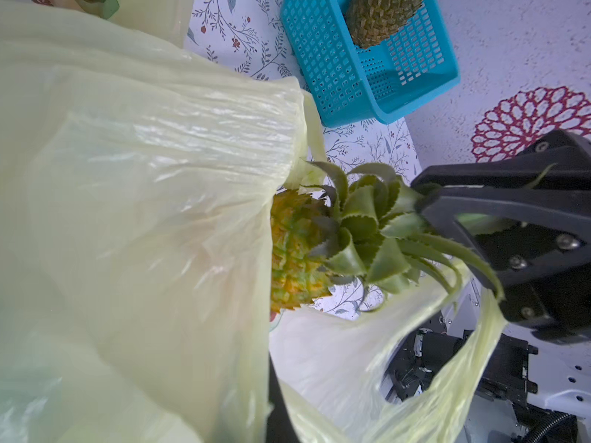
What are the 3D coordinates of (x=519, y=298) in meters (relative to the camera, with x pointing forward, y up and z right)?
(0.149, -0.038, 0.114)

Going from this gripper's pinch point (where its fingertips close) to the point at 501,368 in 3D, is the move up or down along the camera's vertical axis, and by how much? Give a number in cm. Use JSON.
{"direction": "down", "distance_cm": 15.1}

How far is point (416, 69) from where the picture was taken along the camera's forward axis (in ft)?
1.853

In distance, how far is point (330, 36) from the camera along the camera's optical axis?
0.330 m

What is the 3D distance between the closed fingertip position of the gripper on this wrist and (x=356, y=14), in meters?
0.566

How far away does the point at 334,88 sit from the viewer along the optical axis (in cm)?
36.1

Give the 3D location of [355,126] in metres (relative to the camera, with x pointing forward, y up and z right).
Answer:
(0.462, 0.159, 0.101)

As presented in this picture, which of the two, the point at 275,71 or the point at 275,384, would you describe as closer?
the point at 275,384

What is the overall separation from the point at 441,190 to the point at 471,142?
60.0 cm

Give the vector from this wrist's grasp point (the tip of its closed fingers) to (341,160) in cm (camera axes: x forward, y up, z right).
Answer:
(33.0, 14.5, 8.6)

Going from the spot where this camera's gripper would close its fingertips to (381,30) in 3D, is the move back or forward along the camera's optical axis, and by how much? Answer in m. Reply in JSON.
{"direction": "forward", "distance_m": 0.384}

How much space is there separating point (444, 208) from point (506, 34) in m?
0.588

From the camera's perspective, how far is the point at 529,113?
0.548m

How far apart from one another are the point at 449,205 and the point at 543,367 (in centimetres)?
41.2

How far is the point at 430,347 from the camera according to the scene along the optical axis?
19.30 inches

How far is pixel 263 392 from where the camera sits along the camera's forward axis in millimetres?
69

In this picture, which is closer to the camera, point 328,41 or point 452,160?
point 328,41

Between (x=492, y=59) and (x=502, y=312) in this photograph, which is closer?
(x=502, y=312)

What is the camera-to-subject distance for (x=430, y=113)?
64.3 cm

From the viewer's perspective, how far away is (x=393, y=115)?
348mm

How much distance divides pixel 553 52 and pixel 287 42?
46.3cm

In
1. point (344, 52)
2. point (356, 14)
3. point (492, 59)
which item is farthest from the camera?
point (492, 59)

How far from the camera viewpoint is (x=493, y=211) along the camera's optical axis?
0.129 metres

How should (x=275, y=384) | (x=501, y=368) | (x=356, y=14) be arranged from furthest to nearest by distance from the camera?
(x=356, y=14), (x=501, y=368), (x=275, y=384)

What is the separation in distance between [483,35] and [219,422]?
0.717 meters

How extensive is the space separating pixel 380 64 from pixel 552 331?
21.19 inches

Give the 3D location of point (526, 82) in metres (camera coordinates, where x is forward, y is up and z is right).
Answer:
(0.531, 0.242, 0.422)
